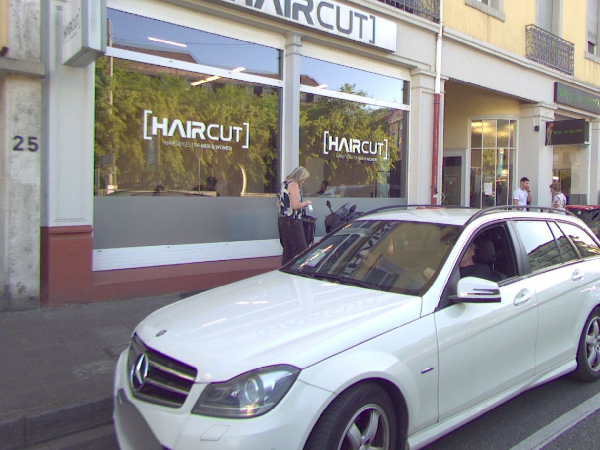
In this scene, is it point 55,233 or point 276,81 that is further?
point 276,81

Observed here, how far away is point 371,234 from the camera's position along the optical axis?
405cm

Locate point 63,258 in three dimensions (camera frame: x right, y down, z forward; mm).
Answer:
(-2597, 345, 5697)

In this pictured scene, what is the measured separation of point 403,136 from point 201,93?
5378 mm

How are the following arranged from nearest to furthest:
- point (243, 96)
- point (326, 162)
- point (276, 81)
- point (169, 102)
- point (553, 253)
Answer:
point (553, 253)
point (276, 81)
point (169, 102)
point (243, 96)
point (326, 162)

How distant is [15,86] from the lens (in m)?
5.32

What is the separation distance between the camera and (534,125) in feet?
39.7

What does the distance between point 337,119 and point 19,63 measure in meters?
9.34

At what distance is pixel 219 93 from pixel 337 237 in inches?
362

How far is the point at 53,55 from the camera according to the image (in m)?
5.53

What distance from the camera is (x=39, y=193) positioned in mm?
5571

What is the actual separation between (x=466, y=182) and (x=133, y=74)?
853cm

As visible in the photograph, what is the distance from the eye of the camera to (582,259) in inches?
157

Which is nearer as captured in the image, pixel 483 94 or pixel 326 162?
pixel 483 94

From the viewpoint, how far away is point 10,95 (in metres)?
5.32

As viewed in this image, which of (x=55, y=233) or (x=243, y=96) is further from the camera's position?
(x=243, y=96)

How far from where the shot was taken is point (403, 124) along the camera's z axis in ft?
30.8

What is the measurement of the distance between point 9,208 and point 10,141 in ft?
2.22

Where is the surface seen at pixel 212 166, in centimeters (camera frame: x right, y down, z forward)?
(-214, -141, 1234)

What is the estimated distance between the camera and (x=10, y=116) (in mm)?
5330

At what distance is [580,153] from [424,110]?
8280 mm

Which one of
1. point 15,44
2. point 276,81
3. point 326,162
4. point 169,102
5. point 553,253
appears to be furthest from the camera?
point 326,162

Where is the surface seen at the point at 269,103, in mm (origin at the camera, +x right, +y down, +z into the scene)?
(-448, -1810, 7560)
